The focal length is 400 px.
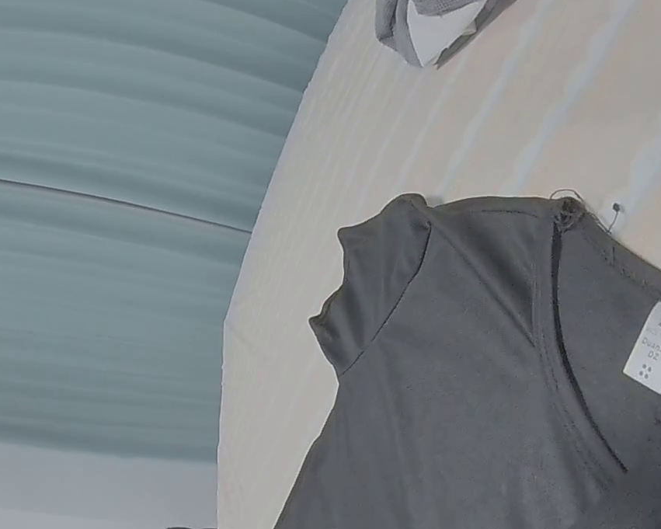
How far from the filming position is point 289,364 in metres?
0.57

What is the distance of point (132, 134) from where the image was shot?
145.2cm

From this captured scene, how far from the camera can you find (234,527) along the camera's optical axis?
697 millimetres

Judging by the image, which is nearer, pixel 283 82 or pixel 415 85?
pixel 415 85

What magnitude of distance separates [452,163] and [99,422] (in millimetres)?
2459

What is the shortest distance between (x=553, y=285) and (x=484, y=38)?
254 millimetres

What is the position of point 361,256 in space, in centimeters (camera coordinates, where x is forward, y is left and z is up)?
(38.7, -2.9, 0.8)

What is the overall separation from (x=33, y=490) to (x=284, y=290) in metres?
2.31

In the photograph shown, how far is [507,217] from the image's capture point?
22.4cm

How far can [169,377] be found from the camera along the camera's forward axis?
2014mm

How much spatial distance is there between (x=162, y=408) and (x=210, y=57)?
5.657 feet

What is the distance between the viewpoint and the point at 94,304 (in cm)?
172.7

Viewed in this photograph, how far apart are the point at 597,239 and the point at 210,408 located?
2.32 m

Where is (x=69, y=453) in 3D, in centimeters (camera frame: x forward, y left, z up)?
(210.8, 165.5, -102.2)

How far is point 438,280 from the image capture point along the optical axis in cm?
26.8

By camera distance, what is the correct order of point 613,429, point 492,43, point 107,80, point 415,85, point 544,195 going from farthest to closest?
point 107,80 > point 415,85 > point 492,43 > point 544,195 > point 613,429

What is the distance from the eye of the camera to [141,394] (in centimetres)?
203.1

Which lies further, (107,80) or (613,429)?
(107,80)

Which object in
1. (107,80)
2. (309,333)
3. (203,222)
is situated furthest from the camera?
(203,222)

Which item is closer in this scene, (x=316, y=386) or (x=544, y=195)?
(x=544, y=195)

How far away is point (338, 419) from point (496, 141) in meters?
0.27

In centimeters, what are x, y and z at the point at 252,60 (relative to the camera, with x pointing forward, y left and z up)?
(141.3, 27.4, 70.9)

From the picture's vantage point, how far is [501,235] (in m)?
0.22
